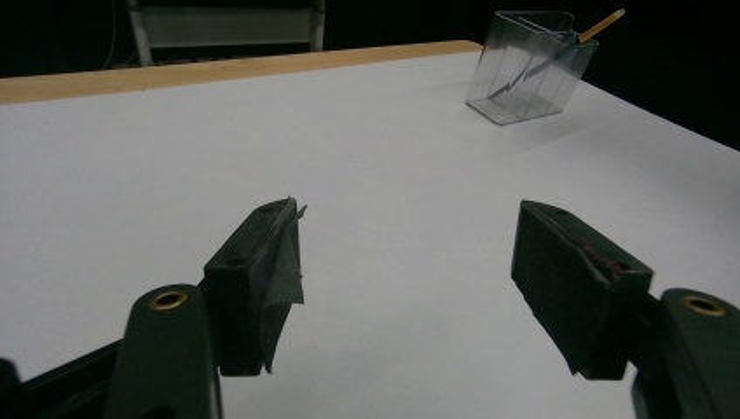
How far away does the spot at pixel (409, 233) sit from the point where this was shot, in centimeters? 26.8 centimeters
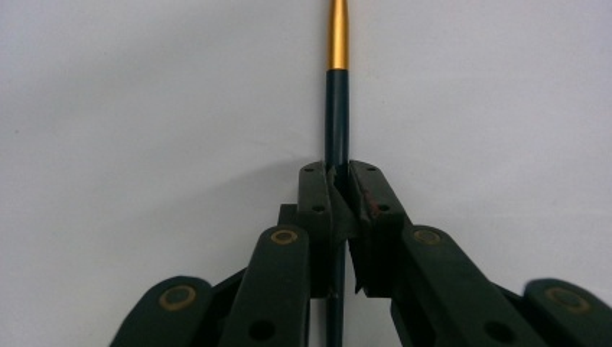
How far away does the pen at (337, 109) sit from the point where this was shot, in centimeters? 10.2 centimeters
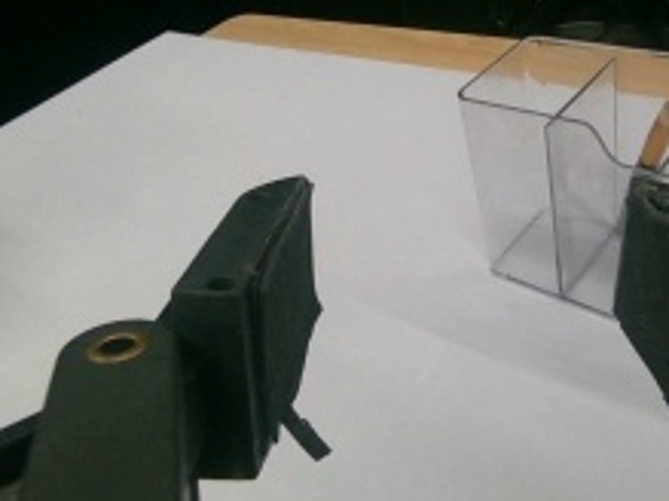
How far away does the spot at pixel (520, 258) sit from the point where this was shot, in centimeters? 30.4 centimeters
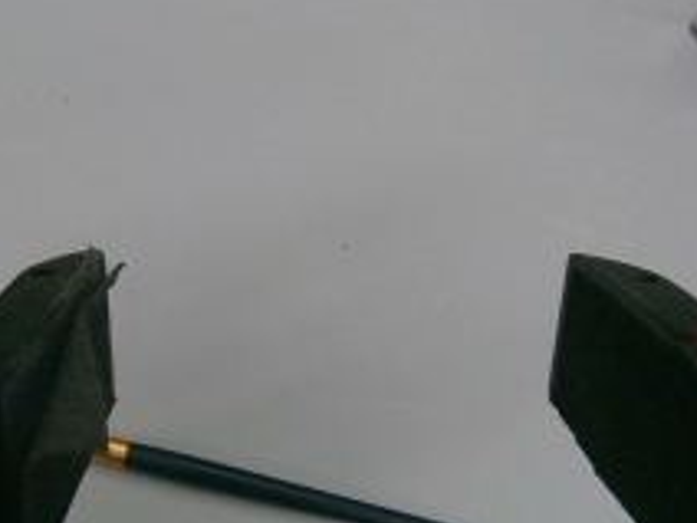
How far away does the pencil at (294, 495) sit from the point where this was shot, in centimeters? 20.2 centimeters
